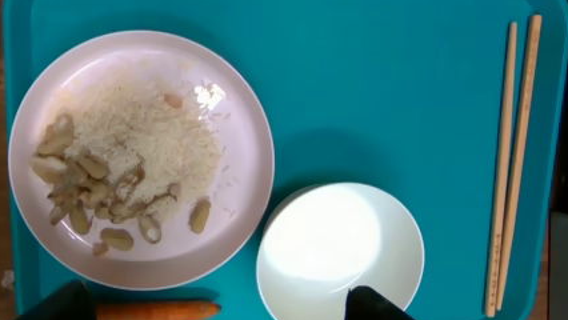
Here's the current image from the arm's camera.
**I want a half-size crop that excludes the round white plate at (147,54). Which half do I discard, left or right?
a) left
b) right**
a)

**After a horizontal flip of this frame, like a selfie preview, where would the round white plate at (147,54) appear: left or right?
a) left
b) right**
b)

